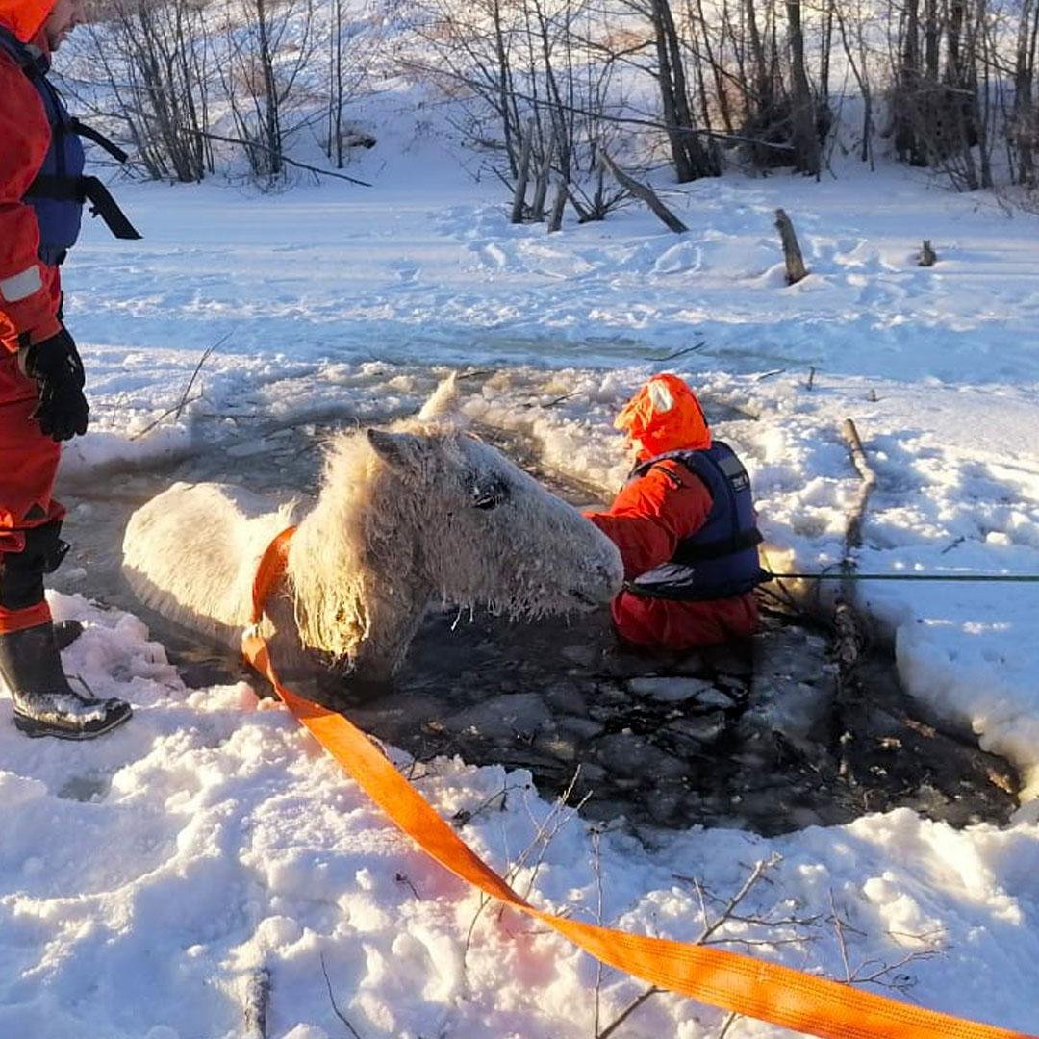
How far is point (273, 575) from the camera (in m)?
3.840
